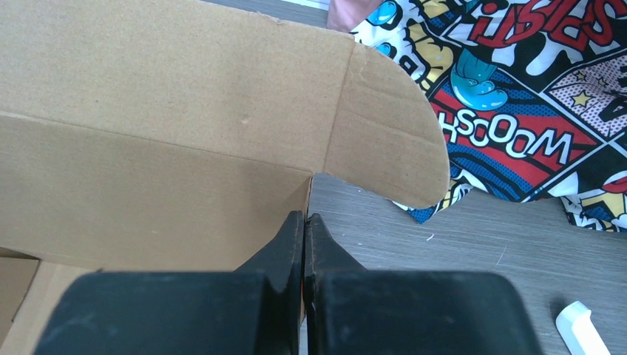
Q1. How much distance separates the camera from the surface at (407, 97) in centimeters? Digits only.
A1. 12.5

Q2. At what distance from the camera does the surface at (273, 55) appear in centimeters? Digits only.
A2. 12.3

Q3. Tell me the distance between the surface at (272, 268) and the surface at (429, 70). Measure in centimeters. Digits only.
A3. 38.7

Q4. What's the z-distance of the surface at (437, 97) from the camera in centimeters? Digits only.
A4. 40.5

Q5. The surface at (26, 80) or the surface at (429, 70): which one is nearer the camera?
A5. surface at (26, 80)

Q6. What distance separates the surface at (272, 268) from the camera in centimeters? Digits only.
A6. 8.3

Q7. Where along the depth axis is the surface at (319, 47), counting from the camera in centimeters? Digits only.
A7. 12.3

